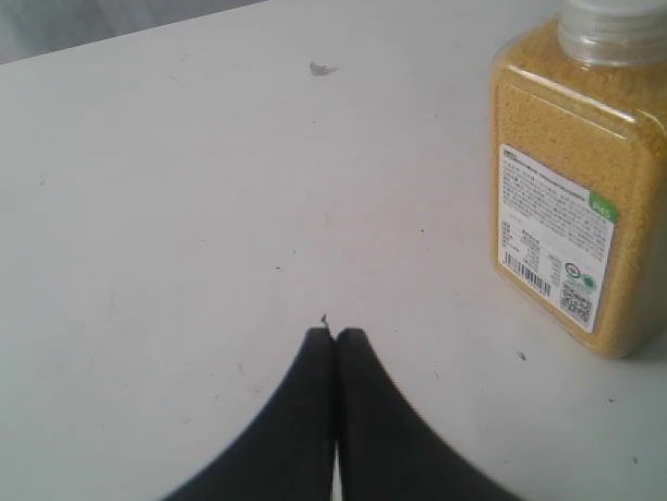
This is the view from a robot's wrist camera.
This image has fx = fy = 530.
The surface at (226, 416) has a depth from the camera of 268mm.
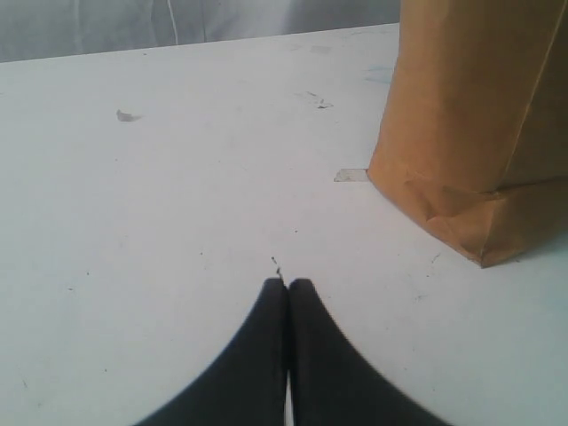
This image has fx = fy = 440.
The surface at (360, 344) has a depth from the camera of 272mm.
